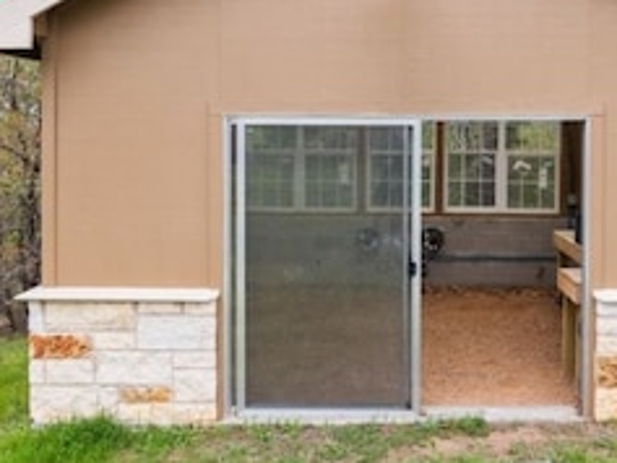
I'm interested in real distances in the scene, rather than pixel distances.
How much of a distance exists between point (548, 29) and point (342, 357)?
2722mm

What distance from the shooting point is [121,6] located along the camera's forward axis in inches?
235

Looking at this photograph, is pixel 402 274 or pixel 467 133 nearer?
pixel 402 274

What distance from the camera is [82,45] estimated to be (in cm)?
602

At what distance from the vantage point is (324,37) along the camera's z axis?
228 inches

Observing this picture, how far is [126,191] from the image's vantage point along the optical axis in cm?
607

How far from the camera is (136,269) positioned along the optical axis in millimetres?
6100

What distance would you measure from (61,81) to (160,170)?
0.93 meters

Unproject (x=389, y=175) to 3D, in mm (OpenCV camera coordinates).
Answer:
(576, -396, 5796)

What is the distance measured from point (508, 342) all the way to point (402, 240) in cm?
319

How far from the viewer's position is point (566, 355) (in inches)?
284

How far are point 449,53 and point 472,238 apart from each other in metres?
6.09

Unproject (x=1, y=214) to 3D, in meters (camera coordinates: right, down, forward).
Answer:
(-5.51, -0.36, 16.12)

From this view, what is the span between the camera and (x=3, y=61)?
14600mm

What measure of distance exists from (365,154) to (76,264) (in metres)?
2.17

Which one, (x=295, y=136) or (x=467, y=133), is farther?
(x=467, y=133)

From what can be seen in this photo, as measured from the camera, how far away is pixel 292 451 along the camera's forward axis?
551 cm

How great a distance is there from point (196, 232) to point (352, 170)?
1.18m

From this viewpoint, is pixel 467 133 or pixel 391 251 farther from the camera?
pixel 467 133

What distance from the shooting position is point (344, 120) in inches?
228

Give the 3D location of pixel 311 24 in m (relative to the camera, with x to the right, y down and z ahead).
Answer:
(0.03, -1.45, 5.81)
